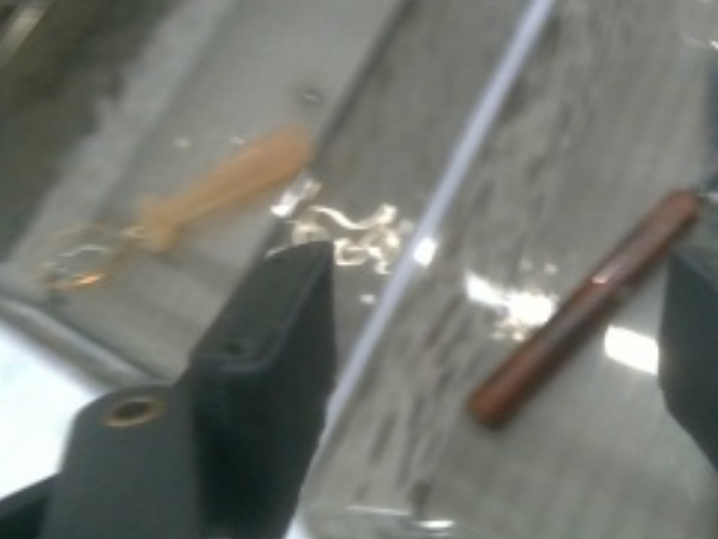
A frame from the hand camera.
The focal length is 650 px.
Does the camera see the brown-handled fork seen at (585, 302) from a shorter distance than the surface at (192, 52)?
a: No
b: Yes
b: Yes
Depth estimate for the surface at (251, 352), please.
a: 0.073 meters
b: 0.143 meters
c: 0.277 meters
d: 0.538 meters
a: 0.073 meters
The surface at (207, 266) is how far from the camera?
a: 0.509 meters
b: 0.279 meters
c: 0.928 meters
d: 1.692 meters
b: 0.279 meters
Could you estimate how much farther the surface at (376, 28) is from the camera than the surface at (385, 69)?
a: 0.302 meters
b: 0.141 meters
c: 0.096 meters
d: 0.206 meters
c: 0.096 meters
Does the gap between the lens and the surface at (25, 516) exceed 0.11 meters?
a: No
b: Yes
a: No
